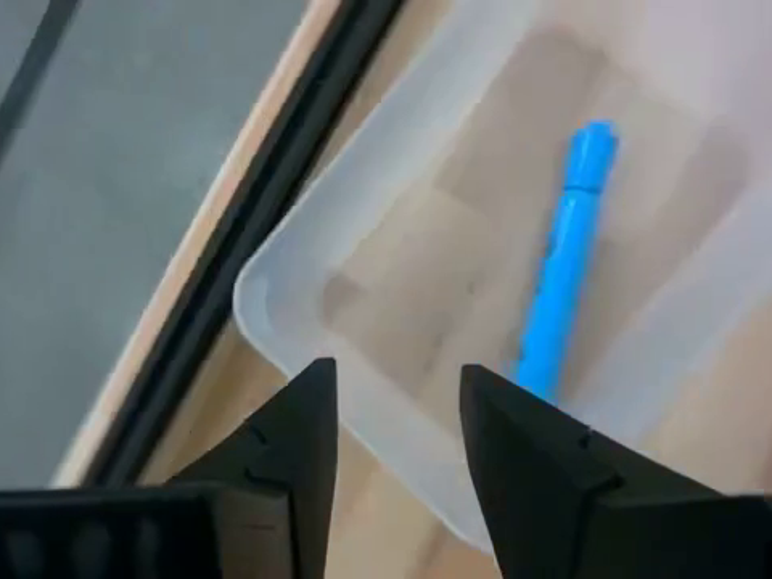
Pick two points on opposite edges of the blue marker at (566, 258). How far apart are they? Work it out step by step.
Physical span: about 1.6 cm
Endpoints: (547, 254), (586, 263)
Apparent span = sqrt((586 - 547)^2 + (263 - 254)^2) = 40 px
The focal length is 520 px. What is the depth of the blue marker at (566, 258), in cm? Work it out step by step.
Distance = focal length * physical span / apparent span = 520 * 1.6 / 40 = 20.8 cm
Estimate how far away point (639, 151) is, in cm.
21.8
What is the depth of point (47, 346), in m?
1.16
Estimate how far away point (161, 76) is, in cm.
111.3
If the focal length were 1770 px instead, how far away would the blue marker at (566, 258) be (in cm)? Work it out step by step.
Distance = focal length * physical span / apparent span = 1770 * 1.6 / 40 = 70.8 cm
